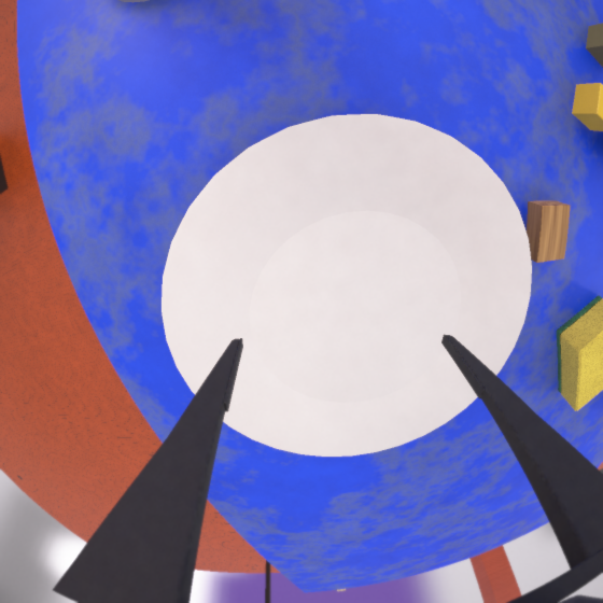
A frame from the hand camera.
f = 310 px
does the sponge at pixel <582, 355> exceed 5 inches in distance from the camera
yep

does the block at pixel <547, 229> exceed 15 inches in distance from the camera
nope

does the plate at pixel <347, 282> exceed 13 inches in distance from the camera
nope

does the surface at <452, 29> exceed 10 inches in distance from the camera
nope

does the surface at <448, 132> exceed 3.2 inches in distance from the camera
yep

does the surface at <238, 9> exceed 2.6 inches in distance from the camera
yep

